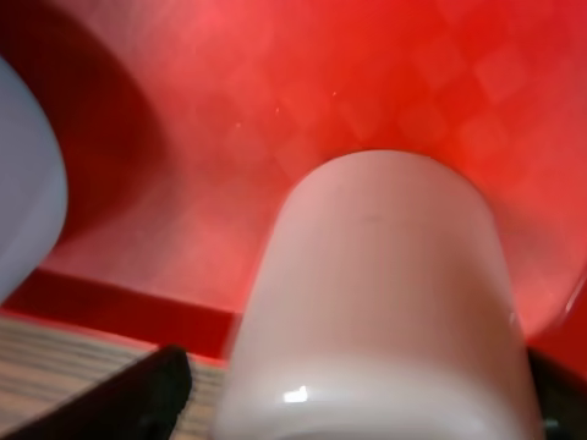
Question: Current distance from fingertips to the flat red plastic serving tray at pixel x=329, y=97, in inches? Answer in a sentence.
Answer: The separation between the fingertips and the flat red plastic serving tray at pixel x=329, y=97 measures 3 in.

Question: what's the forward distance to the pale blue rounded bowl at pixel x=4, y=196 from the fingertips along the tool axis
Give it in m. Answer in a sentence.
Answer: Projected onto the approach axis, the distance from the fingertips to the pale blue rounded bowl at pixel x=4, y=196 comes to 0.03 m.

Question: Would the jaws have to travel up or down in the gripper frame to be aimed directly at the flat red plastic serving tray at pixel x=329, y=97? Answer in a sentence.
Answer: To aim directly at the flat red plastic serving tray at pixel x=329, y=97, the end effector must shift, in its own frame, up.

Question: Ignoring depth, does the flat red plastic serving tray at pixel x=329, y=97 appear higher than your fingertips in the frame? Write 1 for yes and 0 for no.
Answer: 1.

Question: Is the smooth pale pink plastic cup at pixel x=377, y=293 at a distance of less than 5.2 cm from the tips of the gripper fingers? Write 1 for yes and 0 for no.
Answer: 1

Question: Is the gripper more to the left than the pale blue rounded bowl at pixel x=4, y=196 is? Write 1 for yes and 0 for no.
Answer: 0

